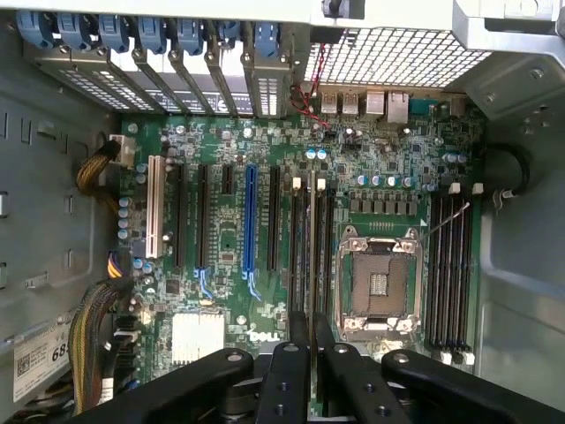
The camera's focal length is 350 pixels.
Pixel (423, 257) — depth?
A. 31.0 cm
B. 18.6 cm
A
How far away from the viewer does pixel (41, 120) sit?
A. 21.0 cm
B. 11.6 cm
A
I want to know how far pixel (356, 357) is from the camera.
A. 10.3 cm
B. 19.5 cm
A
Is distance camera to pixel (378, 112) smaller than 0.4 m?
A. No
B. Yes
B
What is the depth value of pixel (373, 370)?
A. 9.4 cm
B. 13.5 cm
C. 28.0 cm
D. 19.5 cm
A
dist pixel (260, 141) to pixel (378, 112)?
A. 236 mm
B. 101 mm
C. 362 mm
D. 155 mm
B
